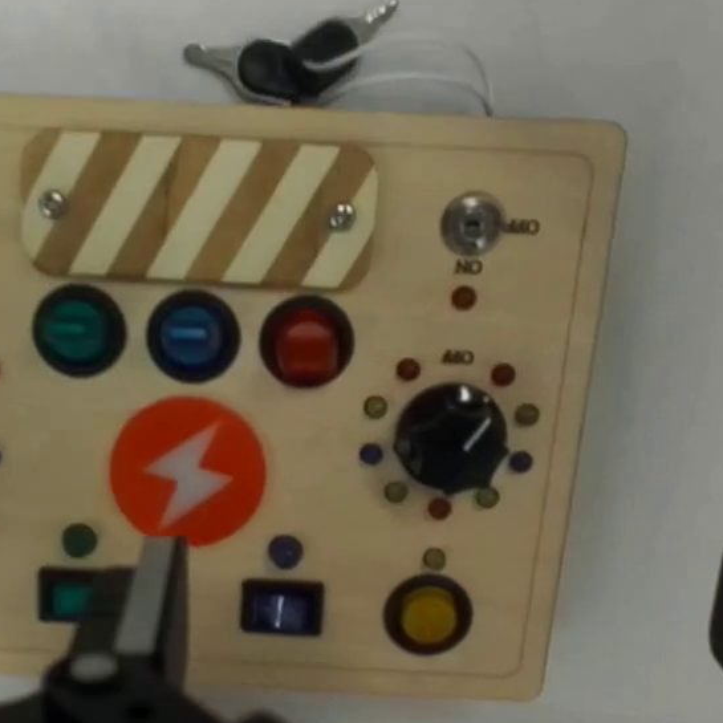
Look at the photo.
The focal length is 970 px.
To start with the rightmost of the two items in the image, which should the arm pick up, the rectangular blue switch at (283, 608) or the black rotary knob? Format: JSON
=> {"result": "the black rotary knob"}
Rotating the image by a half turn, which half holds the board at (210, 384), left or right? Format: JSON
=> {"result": "right"}
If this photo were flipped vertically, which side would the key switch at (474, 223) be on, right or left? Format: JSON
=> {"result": "right"}
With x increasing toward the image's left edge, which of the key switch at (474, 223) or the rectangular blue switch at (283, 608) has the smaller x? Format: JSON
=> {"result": "the key switch"}
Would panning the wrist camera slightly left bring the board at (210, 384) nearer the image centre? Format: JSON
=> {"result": "yes"}
